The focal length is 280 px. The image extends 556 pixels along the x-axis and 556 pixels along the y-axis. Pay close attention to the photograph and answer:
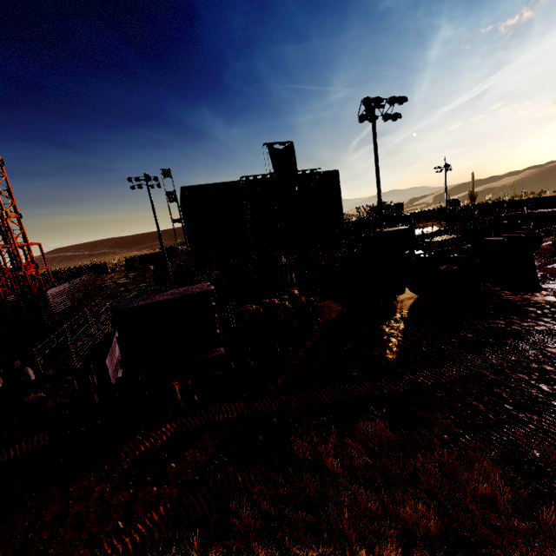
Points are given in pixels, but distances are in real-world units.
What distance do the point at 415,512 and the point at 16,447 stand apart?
1120 centimetres

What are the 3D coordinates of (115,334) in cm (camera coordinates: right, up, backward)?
(-768, -270, -1318)

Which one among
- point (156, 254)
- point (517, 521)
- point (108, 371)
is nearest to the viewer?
point (517, 521)

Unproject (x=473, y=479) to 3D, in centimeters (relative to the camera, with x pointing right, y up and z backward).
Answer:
(375, -387, -534)

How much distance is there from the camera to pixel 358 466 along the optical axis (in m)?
6.10

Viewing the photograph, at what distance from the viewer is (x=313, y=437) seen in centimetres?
715

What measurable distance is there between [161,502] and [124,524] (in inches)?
28.1

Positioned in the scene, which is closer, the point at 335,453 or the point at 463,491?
the point at 463,491

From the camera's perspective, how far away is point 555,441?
5.99m

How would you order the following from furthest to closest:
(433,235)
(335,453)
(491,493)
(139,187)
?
1. (433,235)
2. (139,187)
3. (335,453)
4. (491,493)

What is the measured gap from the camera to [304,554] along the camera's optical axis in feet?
15.3

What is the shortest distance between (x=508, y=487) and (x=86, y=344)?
19742 millimetres

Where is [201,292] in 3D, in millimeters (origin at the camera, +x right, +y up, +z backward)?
(-3394, -633, -12273)

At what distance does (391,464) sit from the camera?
19.9 feet

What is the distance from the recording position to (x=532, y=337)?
10.1 meters

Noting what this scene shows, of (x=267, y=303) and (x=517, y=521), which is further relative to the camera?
(x=267, y=303)

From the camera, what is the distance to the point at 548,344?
9516mm

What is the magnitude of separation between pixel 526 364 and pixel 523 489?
16.0ft

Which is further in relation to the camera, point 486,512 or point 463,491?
point 463,491

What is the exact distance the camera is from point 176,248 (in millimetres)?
36469

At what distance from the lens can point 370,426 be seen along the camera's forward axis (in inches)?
275

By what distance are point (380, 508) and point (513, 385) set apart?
5.67 meters

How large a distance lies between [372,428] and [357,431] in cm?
37
